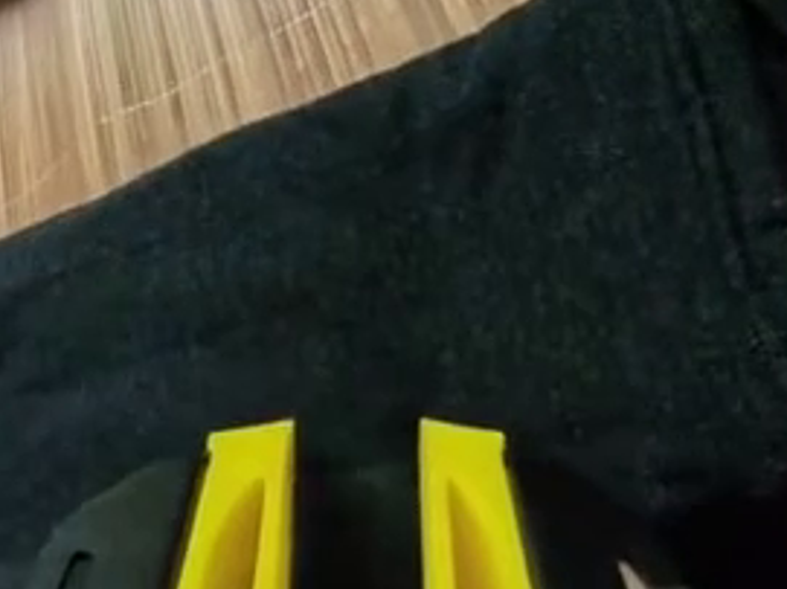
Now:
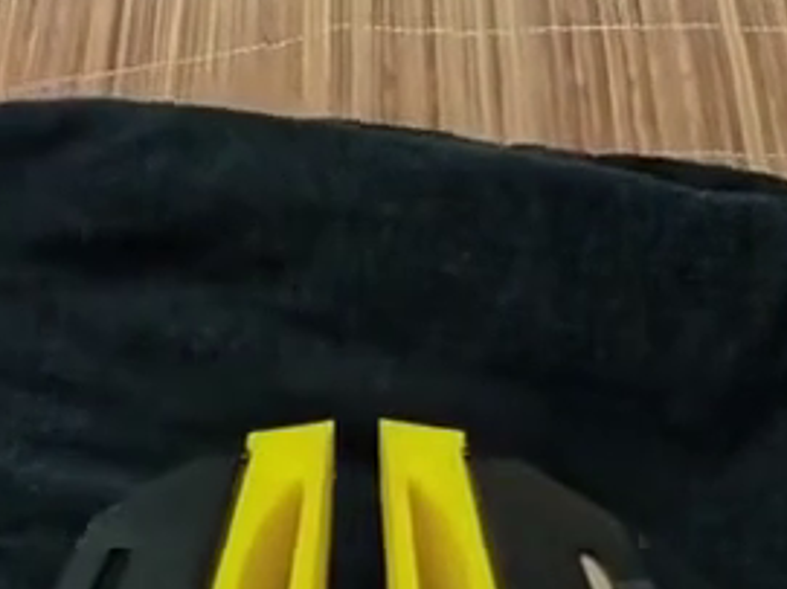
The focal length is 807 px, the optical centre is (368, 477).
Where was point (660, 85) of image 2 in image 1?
[373, 35]
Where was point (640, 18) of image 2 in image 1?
out of view
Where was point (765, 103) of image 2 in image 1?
out of view
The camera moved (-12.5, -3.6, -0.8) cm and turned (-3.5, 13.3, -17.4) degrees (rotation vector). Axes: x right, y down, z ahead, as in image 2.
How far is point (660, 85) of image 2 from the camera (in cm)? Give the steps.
Match in image 1: (373, 35)
Lens distortion: too large to triangulate
Depth by eye ≈ 28.7 cm
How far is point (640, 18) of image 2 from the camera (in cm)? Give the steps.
Match in image 1: out of view, so can't triangulate
Depth by eye ≈ 29.1 cm
